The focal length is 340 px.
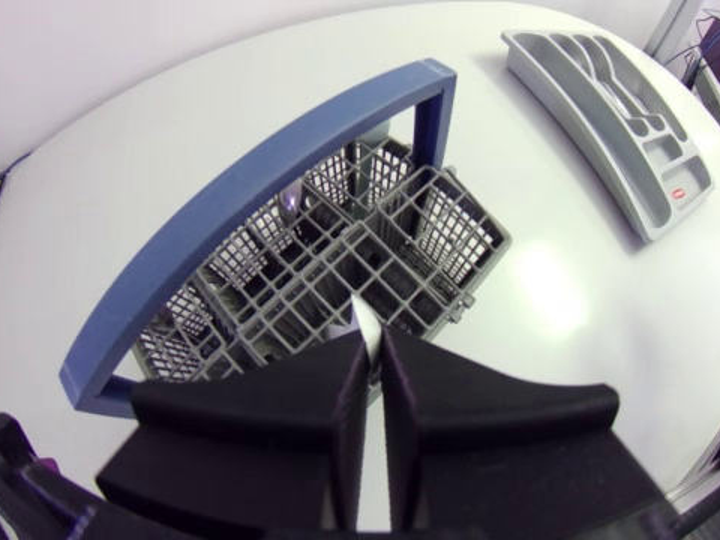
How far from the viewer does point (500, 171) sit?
13.87 inches

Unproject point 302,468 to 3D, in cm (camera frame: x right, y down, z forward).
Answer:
(-0.8, 2.6, 3.8)

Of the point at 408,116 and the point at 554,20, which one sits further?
the point at 554,20

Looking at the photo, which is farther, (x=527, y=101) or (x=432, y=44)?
(x=432, y=44)

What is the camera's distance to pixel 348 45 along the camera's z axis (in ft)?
1.436

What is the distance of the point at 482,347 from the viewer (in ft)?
0.948

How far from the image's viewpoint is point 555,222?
329 millimetres

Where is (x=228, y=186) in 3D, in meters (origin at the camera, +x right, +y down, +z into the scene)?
(-0.040, -0.024, 0.095)

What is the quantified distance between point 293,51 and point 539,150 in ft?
1.266

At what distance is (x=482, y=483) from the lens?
3.4 cm

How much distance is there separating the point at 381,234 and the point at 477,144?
0.242 meters

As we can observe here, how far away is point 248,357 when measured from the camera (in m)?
0.174

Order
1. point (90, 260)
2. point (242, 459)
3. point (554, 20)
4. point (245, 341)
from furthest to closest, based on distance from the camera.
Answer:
point (554, 20)
point (90, 260)
point (245, 341)
point (242, 459)

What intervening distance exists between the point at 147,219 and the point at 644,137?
0.658m

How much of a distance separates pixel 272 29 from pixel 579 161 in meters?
0.536

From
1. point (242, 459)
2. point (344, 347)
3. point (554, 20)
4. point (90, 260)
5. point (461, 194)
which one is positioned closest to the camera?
point (242, 459)

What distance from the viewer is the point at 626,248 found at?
316 mm

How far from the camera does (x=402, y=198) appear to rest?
0.664 ft

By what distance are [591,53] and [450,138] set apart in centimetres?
37.9

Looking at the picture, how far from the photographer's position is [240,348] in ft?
0.565

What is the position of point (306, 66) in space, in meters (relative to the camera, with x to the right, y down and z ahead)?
(-0.080, -0.289, 0.421)

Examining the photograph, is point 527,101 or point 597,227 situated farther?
point 527,101

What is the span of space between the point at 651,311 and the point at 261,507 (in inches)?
17.20
